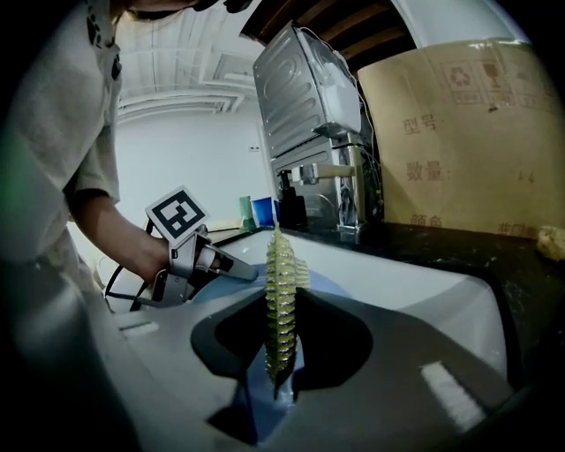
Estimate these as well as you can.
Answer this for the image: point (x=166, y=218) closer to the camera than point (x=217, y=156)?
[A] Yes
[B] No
[A] Yes
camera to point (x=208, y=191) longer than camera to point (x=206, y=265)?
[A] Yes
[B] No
[A] Yes
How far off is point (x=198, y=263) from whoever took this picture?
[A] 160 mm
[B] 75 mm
[A] 160 mm
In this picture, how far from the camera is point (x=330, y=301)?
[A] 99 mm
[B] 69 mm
[B] 69 mm
